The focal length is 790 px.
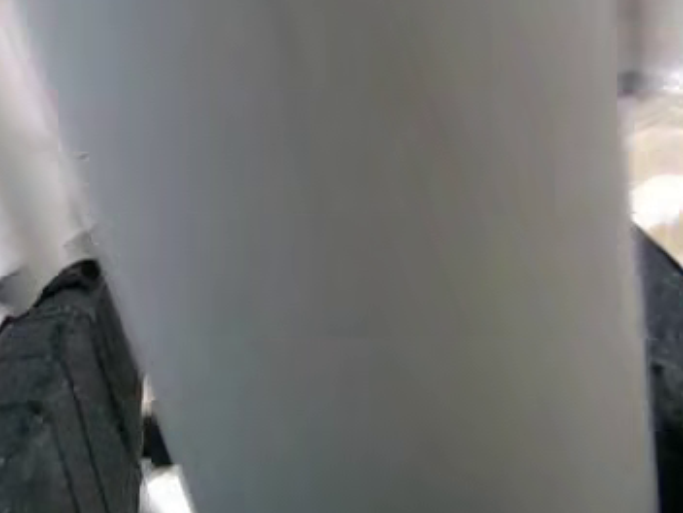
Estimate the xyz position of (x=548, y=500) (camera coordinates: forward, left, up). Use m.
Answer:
(0.061, -0.015, -0.017)

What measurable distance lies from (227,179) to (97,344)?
0.033 m

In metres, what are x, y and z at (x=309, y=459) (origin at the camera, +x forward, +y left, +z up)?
(0.059, 0.003, -0.015)

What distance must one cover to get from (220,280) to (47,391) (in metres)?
0.023

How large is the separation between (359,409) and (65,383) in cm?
2.9

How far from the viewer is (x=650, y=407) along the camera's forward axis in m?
0.065

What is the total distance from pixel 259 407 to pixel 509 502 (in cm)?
1.9

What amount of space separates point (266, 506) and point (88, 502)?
0.063 feet

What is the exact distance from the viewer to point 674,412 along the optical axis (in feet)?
0.207

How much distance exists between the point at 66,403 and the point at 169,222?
25mm

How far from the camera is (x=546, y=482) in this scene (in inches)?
2.38

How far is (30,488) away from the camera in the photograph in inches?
2.43

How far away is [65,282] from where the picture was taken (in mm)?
86

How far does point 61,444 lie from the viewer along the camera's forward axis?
0.068 metres

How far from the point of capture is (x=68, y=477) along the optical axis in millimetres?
68

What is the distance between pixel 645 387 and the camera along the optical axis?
0.065m

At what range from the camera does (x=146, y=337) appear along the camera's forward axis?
60 millimetres

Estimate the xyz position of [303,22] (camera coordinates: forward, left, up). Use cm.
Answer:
(5.0, 0.2, 1.5)
